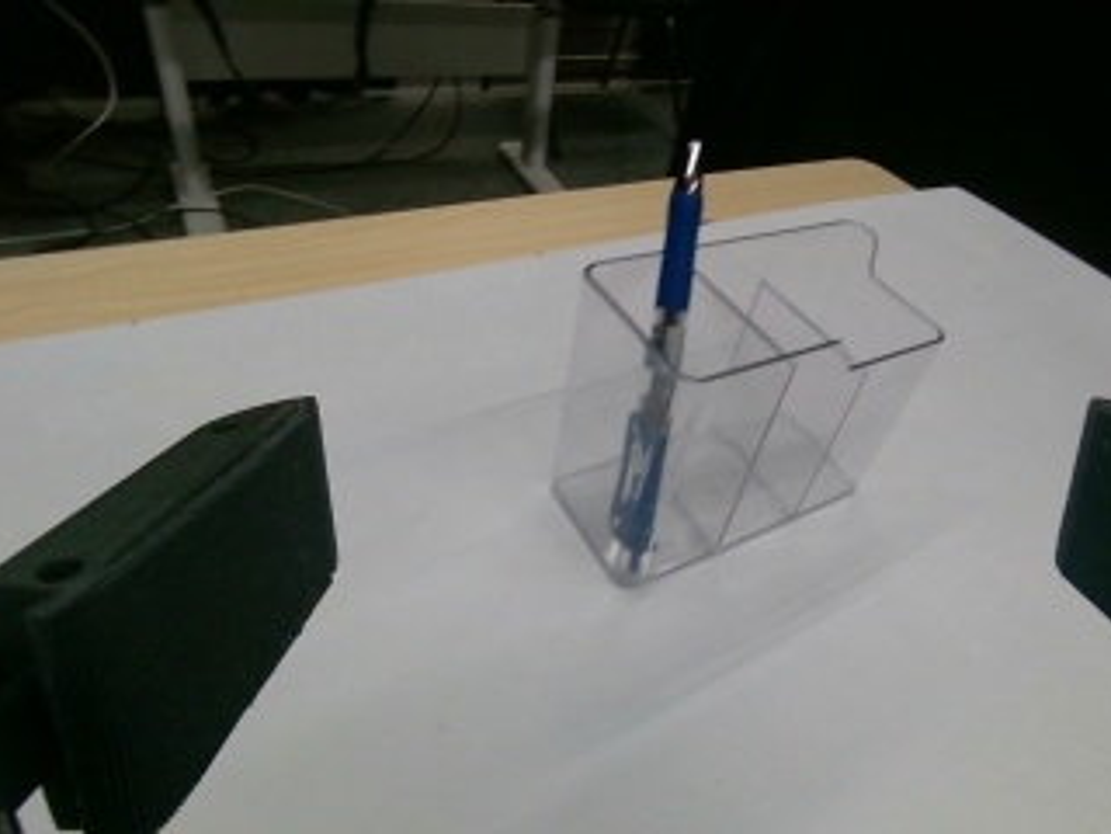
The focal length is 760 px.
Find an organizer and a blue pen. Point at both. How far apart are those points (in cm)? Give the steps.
Organizer: at (723, 436), depth ≈ 23.2 cm
Blue pen: at (647, 432), depth ≈ 22.9 cm
Offset in the image plane ≈ 2.4 cm
Depth offset = 23.2 − 22.9 = 0.3 cm
Distance = √(offset in the image plane² + depth offset²) = √(2.4² + 0.3²) = 2.4 cm
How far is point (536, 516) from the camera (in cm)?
29.1
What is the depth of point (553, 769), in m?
0.224
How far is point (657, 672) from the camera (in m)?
0.252
